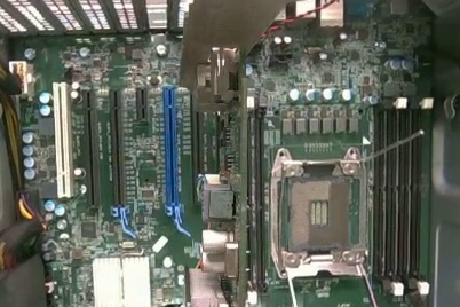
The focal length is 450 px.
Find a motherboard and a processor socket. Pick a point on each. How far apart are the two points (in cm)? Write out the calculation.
Motherboard: at (131, 171), depth ~ 35.2 cm
Processor socket: at (316, 196), depth ~ 35.5 cm
Gap in the image plane ~ 14.7 cm
Depth gap = 35.5 - 35.2 = 0.3 cm
Distance = sqrt(gap in the image plane**2 + depth gap**2) = sqrt(14.7**2 + 0.3**2) = 14.7 cm
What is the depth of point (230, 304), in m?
0.126
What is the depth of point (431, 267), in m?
0.360
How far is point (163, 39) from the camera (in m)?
0.346
